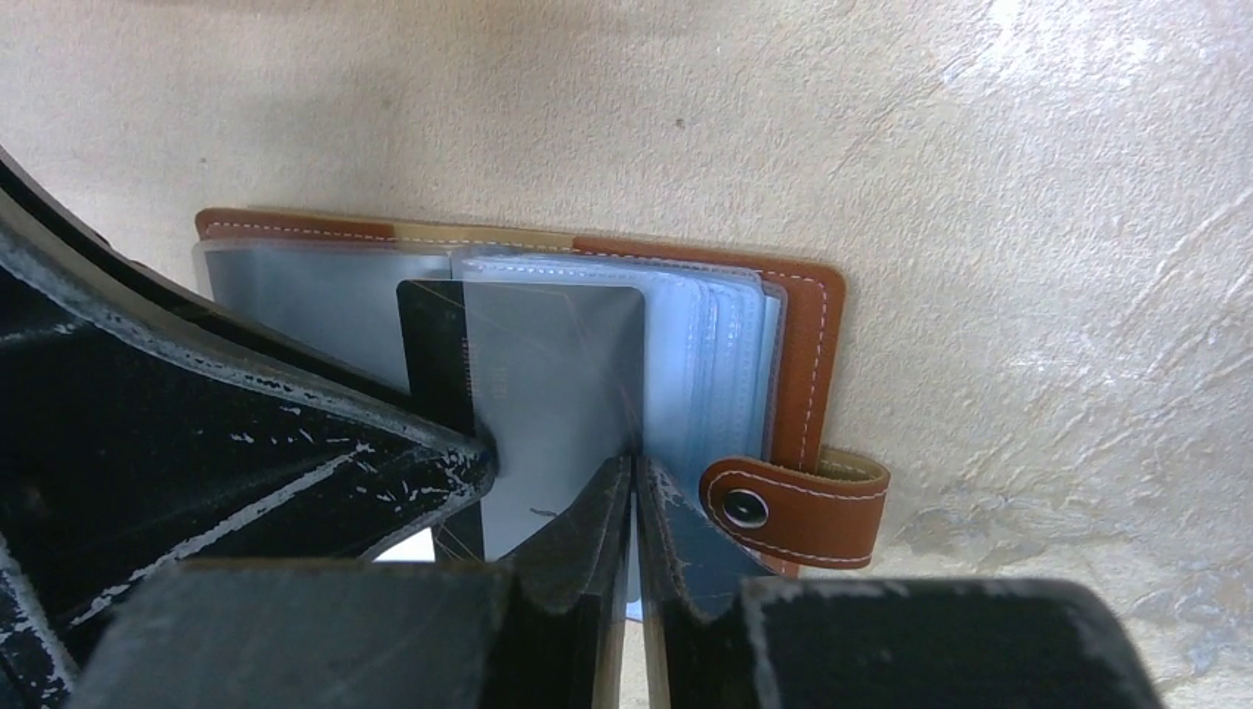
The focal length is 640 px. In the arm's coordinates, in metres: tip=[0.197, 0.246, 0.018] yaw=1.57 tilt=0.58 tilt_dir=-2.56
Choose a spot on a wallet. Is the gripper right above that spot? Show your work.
Wallet: pixel (807, 488)
Spot straight below the gripper: (645, 456)
Error right in the image ≈ 0.039 m
Error up in the image ≈ 0.007 m (measured in the arm's xy plane; from this camera angle, the point appears below the landing spot)
Image right, in the arm's axes = (cos(yaw), sin(yaw)) = (cos(1.57), sin(1.57)) = (0.001, 1.000)
Image up, in the arm's axes = (-sin(yaw), cos(yaw)) = (-1.000, 0.001)
Move = error right × image right + error up × image up = 0.039 × (0.001, 1.000) + 0.007 × (-1.000, 0.001) = (-0.007, 0.039) m
Goal = tip + move = (0.197, 0.246) + (-0.007, 0.039) = (0.190, 0.285) m
Length of the move = √((-0.007)² + 0.039²) = 0.040 m
Lined up (within 0.02 m)? 0.040 ≥ 0.02, so no
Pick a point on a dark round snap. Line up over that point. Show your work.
Dark round snap: pixel (745, 510)
Spot straight below the gripper: (645, 456)
Error right in the image ≈ 0.027 m
Error up in the image ≈ 0.000 m
Image right, in the arm's axes = (cos(yaw), sin(yaw)) = (cos(1.57), sin(1.57)) = (0.001, 1.000)
Image up, in the arm's axes = (-sin(yaw), cos(yaw)) = (-1.000, 0.001)
Move = error right × image right + error up × image up = 0.027 × (0.001, 1.000) + 0.000 × (-1.000, 0.001) = (0.000, 0.027) m
Goal = tip + move = (0.197, 0.246) + (0.000, 0.027) = (0.197, 0.273) m
Length of the move = √(0.000² + 0.027²) = 0.027 m
Already lined up (within 0.02 m)? 0.027 ≥ 0.02, so no
